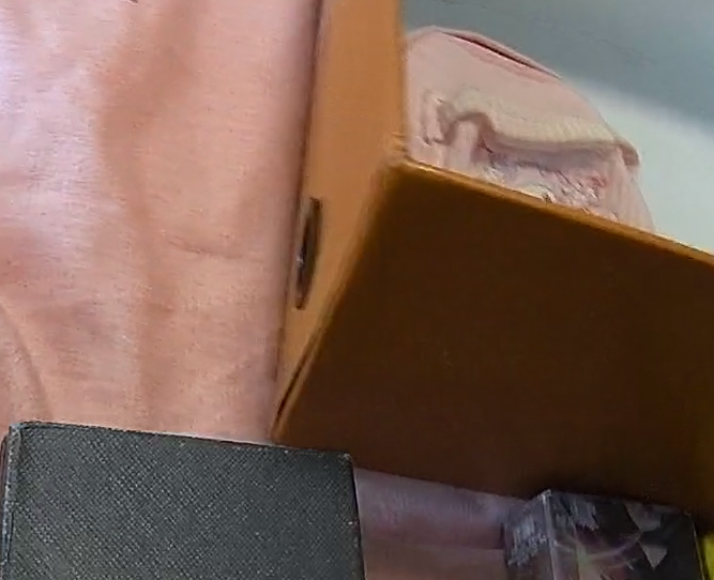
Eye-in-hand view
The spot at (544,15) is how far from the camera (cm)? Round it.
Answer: 33 cm, roughly.
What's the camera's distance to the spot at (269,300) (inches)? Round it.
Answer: Its depth is about 9 in.
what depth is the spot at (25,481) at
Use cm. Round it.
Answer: Around 13 cm.
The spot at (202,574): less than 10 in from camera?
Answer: yes
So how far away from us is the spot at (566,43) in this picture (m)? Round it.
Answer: Its depth is about 0.34 m.
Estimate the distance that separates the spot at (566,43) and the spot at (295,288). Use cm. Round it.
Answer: Best guess: 21 cm.
